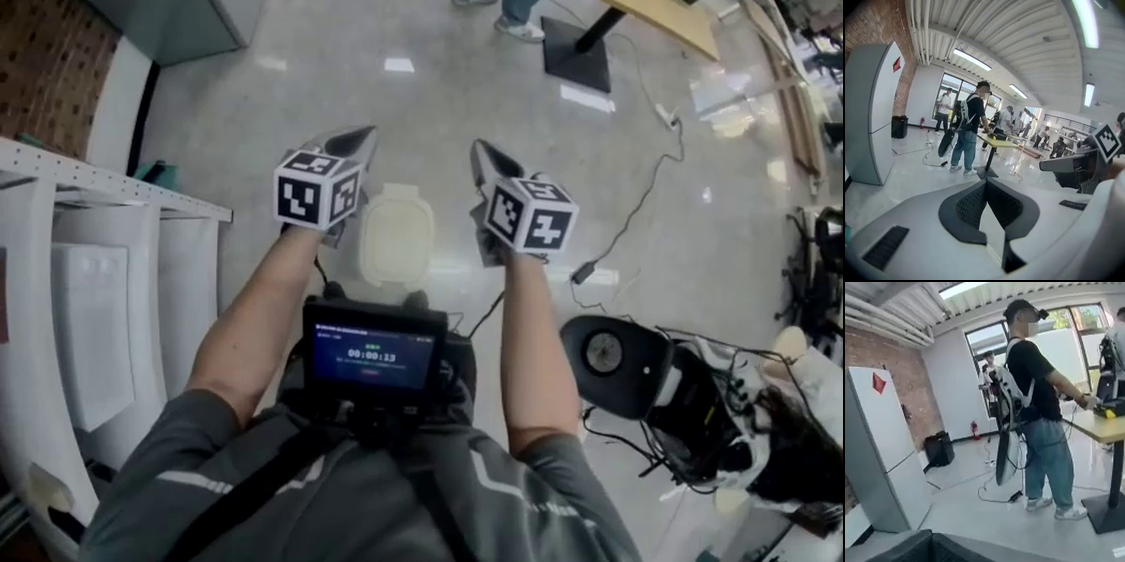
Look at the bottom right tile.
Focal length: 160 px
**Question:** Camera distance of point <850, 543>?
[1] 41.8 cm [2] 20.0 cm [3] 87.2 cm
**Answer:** [3]

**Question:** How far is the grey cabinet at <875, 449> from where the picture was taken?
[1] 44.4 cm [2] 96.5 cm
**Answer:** [2]

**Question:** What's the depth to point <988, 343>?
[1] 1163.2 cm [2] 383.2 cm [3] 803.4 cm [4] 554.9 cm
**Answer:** [2]

